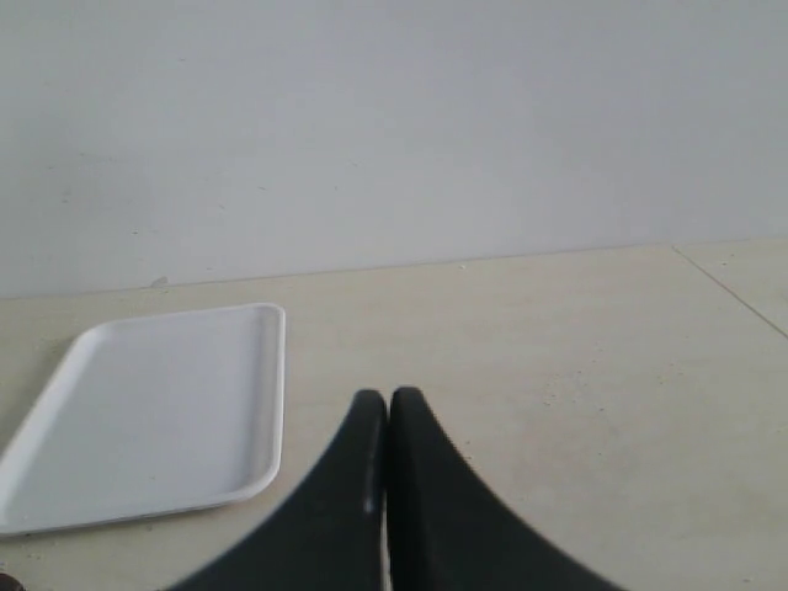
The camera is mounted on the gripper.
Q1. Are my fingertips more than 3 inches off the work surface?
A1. yep

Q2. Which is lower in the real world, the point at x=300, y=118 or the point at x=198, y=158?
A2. the point at x=198, y=158

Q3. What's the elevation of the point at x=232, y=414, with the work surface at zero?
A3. 0.0 inches

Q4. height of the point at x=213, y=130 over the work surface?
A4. 6.6 inches

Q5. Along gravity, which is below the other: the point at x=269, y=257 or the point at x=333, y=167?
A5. the point at x=269, y=257

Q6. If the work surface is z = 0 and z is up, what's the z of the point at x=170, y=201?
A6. 3.8 inches

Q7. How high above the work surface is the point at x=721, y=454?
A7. 0.0 inches

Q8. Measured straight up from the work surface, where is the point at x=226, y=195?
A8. 3.9 inches

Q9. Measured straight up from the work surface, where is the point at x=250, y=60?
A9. 9.2 inches

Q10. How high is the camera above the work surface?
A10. 11.5 inches

